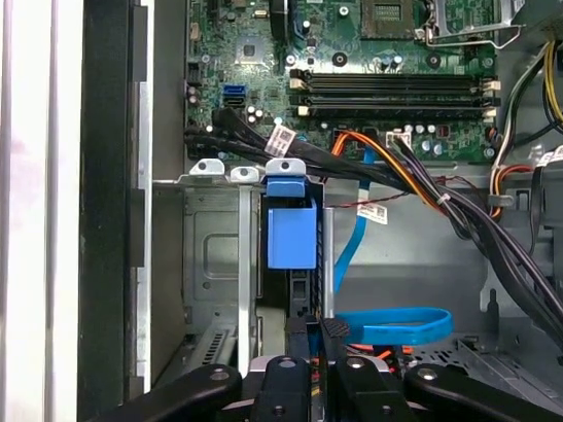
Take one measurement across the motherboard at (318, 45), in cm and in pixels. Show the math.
True size ≈ 24.3 cm
Edge pixels: (188, 45), (492, 45)
Size in the image = 492 - 188 = 304 px
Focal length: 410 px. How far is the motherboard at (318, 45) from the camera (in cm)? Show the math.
Distance from the camera = focal length · true size / size in the image = 410 · 24.3 / 304 = 32.8 cm
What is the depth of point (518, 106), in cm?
32.2
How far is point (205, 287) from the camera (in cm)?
33.1
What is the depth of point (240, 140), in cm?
26.8
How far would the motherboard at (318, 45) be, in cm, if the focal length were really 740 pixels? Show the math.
Distance from the camera = focal length · true size / size in the image = 740 · 24.3 / 304 = 59.2 cm
